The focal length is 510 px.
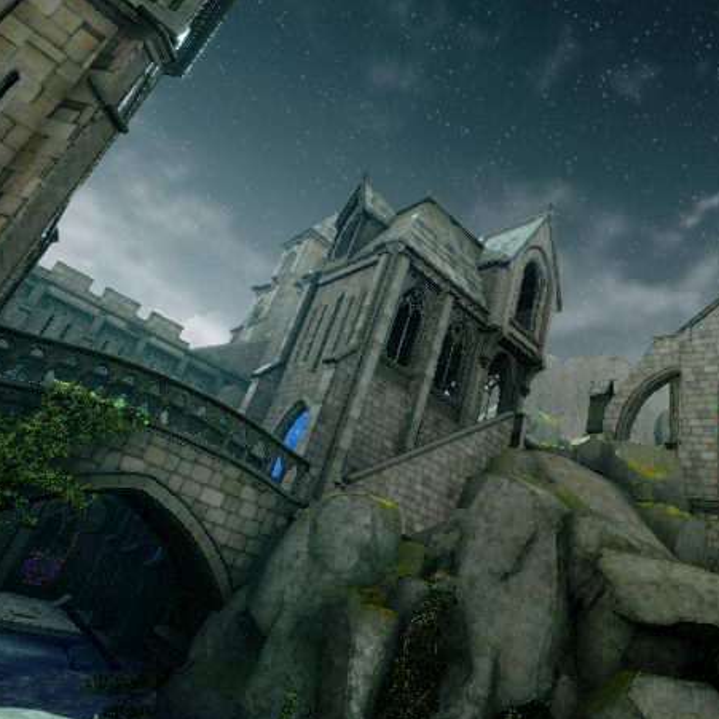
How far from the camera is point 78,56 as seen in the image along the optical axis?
33.2ft

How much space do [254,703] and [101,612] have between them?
12422 millimetres

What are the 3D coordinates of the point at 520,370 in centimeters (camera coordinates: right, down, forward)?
(919, 58, 2828)

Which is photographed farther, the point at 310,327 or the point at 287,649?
the point at 310,327

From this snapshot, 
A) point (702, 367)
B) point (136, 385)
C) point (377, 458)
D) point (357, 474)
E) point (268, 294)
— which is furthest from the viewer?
point (268, 294)

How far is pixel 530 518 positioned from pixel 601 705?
155 inches

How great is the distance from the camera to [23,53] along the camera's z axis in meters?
9.57

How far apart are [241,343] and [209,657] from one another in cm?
2739

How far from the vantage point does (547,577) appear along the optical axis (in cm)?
1173

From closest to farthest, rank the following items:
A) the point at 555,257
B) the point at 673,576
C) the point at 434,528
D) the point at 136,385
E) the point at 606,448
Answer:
the point at 673,576 → the point at 136,385 → the point at 434,528 → the point at 606,448 → the point at 555,257

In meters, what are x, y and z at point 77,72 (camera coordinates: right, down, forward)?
(-5.45, -5.62, 10.09)

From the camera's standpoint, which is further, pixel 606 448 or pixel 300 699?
pixel 606 448

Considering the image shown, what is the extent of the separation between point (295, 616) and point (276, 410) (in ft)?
43.5

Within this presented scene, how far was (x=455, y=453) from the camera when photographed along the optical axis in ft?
68.2

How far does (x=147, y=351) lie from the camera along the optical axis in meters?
34.6

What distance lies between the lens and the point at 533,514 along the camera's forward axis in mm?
12715

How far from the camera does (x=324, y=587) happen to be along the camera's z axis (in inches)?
512

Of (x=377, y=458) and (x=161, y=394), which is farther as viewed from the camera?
(x=377, y=458)

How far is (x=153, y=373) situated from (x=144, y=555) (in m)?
12.3

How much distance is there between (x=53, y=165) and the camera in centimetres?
919

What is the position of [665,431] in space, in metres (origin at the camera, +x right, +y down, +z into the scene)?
(35.95, 8.32, 57.60)

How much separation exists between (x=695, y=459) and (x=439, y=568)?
1771cm

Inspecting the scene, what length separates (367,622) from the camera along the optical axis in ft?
39.2
